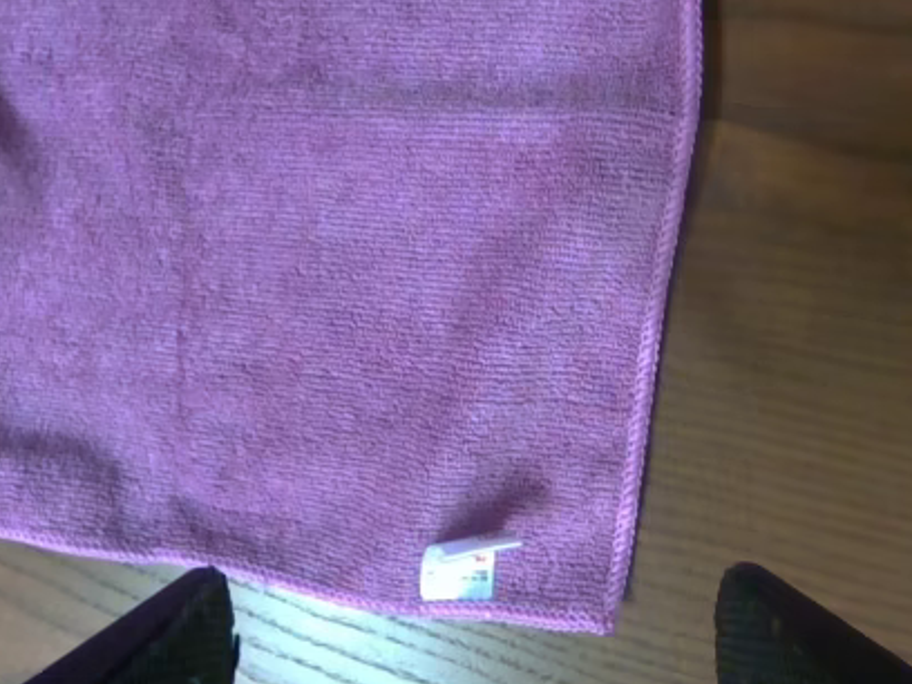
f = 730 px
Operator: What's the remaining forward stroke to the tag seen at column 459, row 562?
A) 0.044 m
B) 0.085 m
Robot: B) 0.085 m
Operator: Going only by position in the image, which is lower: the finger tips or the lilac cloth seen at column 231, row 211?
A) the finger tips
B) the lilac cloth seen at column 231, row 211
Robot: A) the finger tips
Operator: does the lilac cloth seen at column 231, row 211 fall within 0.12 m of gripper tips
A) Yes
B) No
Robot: B) No
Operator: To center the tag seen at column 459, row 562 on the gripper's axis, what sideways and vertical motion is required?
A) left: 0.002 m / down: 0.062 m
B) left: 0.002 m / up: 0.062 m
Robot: A) left: 0.002 m / down: 0.062 m
